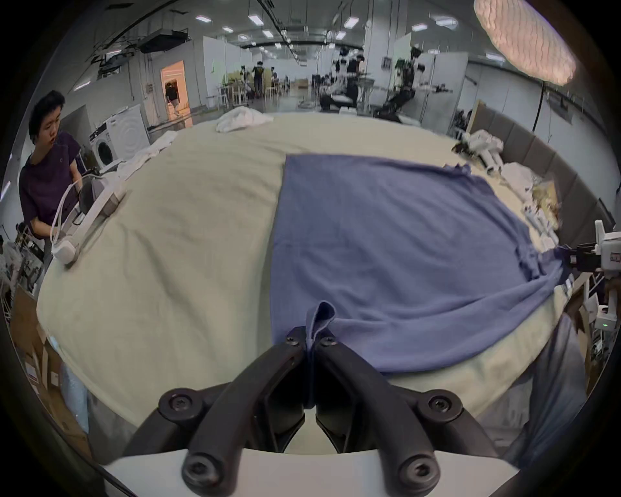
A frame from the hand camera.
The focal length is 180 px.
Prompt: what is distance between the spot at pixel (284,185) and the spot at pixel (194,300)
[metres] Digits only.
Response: 0.219

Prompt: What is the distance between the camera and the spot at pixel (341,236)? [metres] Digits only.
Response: 0.220

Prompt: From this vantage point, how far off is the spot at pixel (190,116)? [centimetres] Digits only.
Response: 374.8

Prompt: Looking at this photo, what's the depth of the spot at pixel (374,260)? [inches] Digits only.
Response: 7.8

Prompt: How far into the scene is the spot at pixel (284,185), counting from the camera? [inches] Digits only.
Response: 11.5

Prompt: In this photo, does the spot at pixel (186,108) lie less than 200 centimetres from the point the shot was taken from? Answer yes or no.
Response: No

